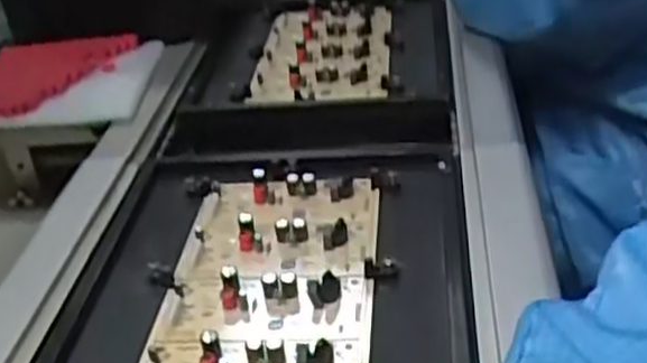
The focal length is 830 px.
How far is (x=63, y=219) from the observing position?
0.577m

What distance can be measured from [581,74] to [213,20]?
403 millimetres

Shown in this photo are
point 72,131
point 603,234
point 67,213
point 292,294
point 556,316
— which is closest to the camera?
point 556,316

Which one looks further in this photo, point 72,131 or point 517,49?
point 517,49

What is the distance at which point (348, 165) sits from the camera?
0.597 meters

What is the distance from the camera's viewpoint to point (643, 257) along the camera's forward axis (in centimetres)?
35.8

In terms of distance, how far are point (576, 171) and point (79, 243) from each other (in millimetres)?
544

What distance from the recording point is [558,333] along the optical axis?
0.309 meters

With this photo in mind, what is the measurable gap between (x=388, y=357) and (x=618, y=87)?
53.6cm

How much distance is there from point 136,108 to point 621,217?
52.0 centimetres

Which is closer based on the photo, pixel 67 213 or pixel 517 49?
pixel 67 213

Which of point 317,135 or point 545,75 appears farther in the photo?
point 545,75

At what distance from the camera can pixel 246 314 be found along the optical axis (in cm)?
47.6

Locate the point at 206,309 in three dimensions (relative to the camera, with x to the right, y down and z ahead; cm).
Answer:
(-6.7, 7.4, 48.1)

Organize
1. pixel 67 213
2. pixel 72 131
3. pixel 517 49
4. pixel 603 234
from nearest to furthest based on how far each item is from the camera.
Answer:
1. pixel 67 213
2. pixel 72 131
3. pixel 517 49
4. pixel 603 234

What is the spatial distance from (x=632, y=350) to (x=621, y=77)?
1.990 ft

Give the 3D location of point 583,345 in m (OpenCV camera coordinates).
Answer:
(0.097, 0.061, 0.305)

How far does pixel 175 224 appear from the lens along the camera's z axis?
0.546 metres

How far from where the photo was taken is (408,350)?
44.6 centimetres

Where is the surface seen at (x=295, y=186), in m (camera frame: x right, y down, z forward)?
(-0.019, 0.003, 0.572)

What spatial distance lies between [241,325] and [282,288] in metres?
0.033

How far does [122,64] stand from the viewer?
0.741 meters

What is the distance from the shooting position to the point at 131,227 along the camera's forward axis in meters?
0.532
